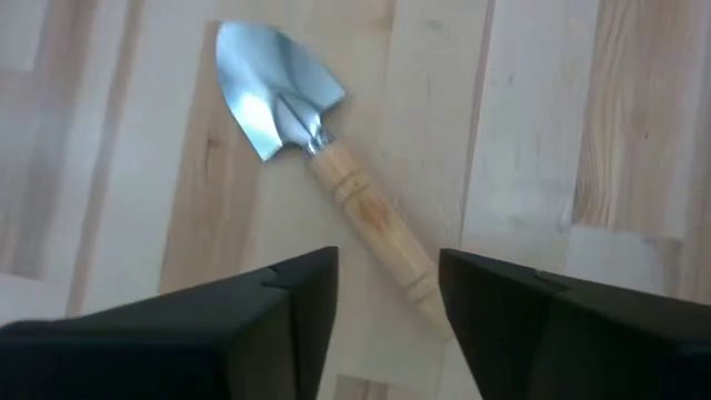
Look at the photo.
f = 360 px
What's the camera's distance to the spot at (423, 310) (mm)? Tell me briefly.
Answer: Around 154 millimetres.
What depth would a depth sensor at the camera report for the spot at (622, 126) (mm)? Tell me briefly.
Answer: Close to 151 millimetres.
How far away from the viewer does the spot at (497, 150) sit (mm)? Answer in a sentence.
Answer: I'd estimate 156 millimetres.
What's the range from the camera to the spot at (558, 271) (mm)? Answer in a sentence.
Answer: The depth is 150 millimetres.
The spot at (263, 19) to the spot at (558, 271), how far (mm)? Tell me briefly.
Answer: About 173 millimetres apart.
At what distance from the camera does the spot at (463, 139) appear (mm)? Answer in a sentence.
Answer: It's 157 millimetres away.
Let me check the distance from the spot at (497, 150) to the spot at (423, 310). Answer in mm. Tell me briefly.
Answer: Around 76 millimetres.
